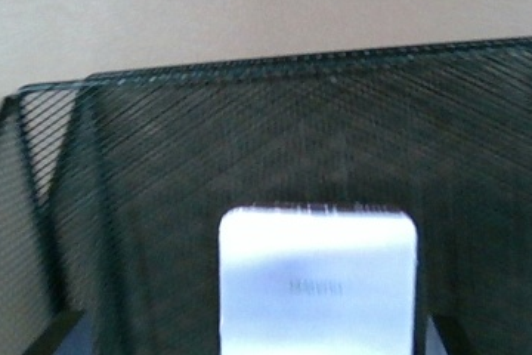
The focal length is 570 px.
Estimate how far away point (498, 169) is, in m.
0.29
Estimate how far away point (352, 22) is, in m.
0.28
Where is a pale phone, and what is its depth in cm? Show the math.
Location: (318, 314)
Edges: (219, 314), (415, 319)
Apparent size = √((415 - 219)² + (319 - 314)²) = 196 px
Real size ≈ 7.7 cm
Distance from the camera = focal length × real size / apparent size = 570 × 7.7 / 196 = 22.4 cm
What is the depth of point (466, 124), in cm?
28.9
